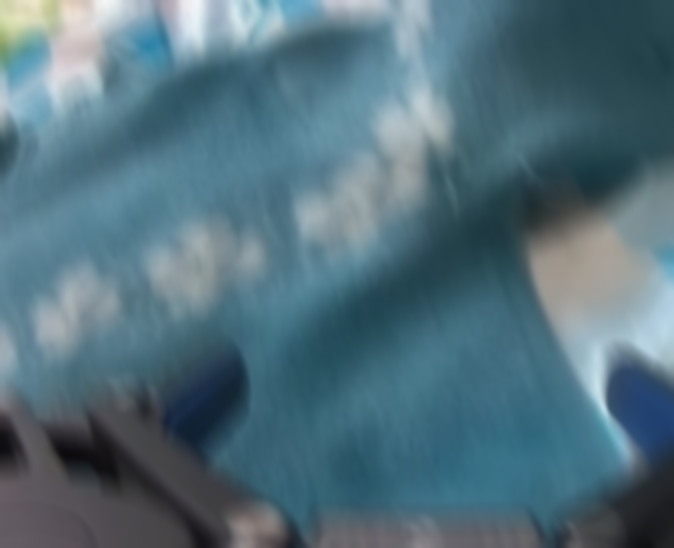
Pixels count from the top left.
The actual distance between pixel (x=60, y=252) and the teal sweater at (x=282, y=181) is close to 12.6 cm.
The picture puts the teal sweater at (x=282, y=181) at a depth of 26.1 cm.
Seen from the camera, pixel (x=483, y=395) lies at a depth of 18.7 cm.
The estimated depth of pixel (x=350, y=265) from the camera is 22.6 cm.
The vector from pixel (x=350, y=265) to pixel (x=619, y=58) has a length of 15.9 cm.
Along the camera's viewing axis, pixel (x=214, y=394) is 12.3 cm out.
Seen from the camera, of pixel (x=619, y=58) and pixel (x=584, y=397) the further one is pixel (x=619, y=58).
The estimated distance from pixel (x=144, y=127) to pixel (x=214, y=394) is 23.0 cm.
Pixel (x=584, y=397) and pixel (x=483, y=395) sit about 3.4 cm from each other.
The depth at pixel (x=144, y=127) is 30.9 cm.
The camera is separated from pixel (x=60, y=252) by 27.7 cm.
